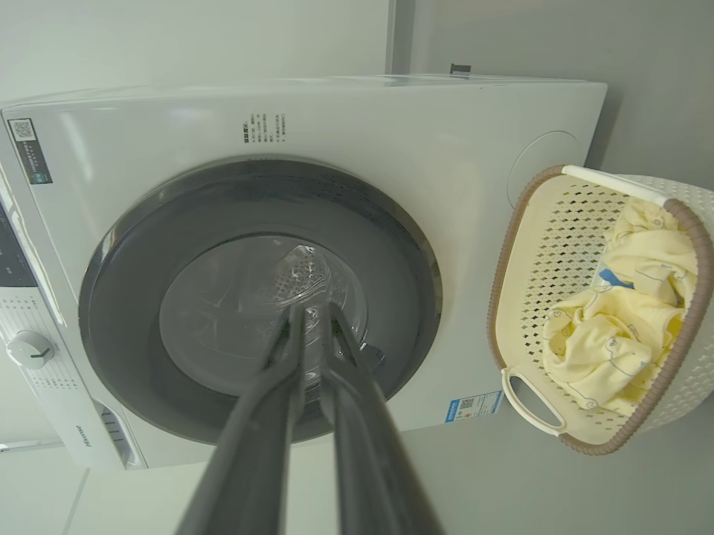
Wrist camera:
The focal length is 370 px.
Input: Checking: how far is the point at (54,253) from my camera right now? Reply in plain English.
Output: The point at (54,253) lies at roughly 38.6 centimetres from the camera.
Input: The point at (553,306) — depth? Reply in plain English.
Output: The depth of the point at (553,306) is 51.3 centimetres.
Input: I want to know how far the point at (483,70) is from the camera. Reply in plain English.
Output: Looking through the camera, the point at (483,70) is about 76.3 centimetres away.
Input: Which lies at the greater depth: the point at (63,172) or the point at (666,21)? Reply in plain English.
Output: Between the point at (666,21) and the point at (63,172), the one that lies farther from the camera is the point at (666,21).
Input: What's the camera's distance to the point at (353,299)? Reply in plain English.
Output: The point at (353,299) has a depth from the camera of 55.5 centimetres.
